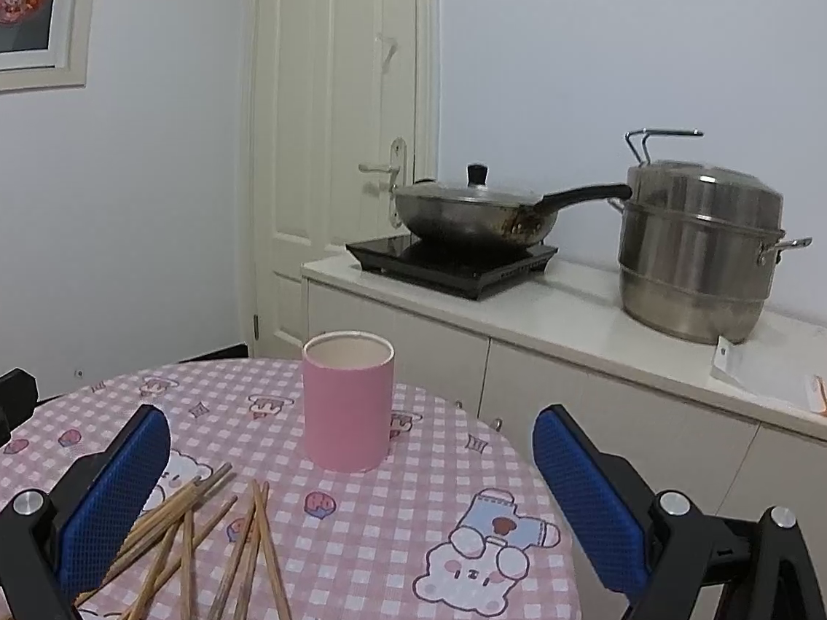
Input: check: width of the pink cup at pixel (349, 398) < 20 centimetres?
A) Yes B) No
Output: A) Yes
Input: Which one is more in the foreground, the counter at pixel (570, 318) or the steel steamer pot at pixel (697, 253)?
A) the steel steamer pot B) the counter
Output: A) the steel steamer pot
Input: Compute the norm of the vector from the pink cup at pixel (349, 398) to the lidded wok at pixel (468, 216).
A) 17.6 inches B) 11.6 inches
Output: A) 17.6 inches
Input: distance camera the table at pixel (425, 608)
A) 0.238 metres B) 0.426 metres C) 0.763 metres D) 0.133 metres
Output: A) 0.238 metres
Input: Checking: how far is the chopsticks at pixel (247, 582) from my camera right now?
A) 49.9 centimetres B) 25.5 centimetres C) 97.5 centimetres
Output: B) 25.5 centimetres
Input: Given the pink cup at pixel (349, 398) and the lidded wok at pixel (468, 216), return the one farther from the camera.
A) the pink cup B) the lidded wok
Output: B) the lidded wok
